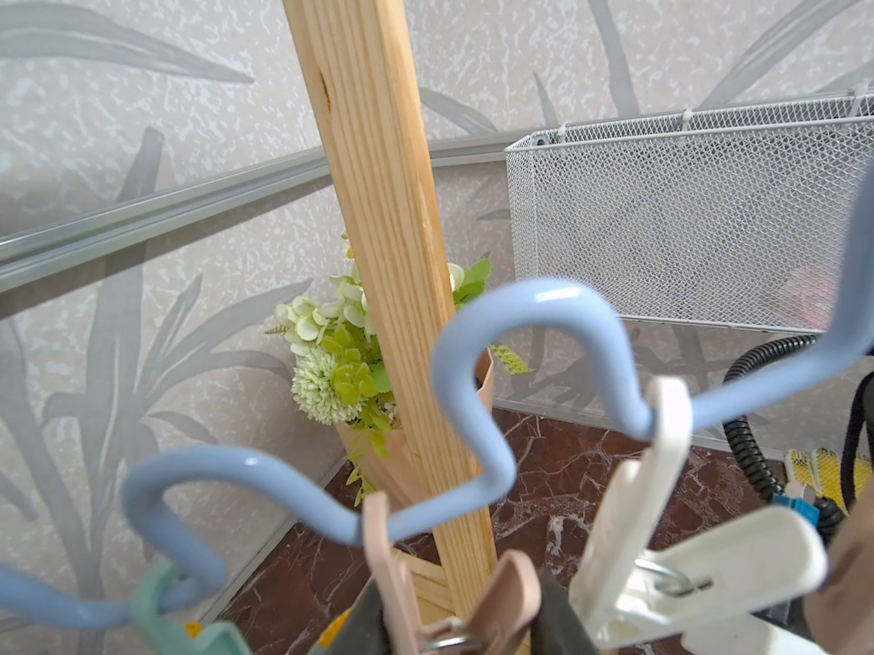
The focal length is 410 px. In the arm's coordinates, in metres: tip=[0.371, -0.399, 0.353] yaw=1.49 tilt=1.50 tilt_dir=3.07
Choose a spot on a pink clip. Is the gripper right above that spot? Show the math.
Pink clip: pixel (503, 603)
Spot straight below the gripper: (462, 596)
Gap right in the picture ≈ 0.010 m
Gap up in the picture ≈ -0.012 m
Picture right, in the arm's axes = (cos(yaw), sin(yaw)) = (cos(1.49), sin(1.49)) = (0.081, 0.997)
Picture up, in the arm's axes = (-sin(yaw), cos(yaw)) = (-0.997, 0.081)
Move = gap right × picture right + gap up × picture up = 0.010 × (0.081, 0.997) + (-0.012) × (-0.997, 0.081) = (0.013, 0.009) m
Target = tip + move = (0.371, -0.399) + (0.013, 0.009) = (0.384, -0.390) m
Length of the move = √(0.013² + 0.009²) = 0.016 m
Lined up (within 0.02 m)? 0.016 < 0.02, so yes
